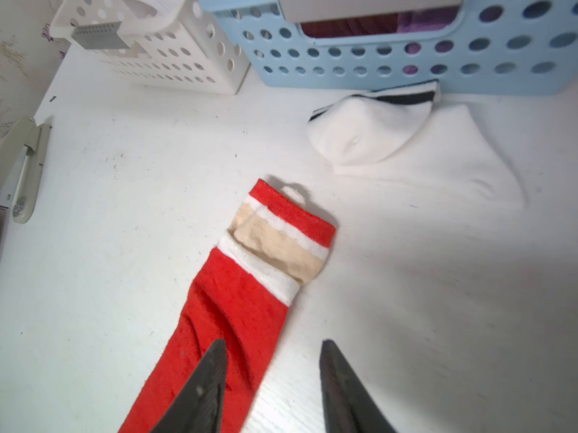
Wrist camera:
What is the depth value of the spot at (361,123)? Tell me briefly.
The depth is 0.146 m.

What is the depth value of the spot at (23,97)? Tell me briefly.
The depth is 0.417 m.

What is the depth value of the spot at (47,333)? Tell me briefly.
The depth is 0.238 m.

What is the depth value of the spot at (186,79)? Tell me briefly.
The depth is 0.227 m.

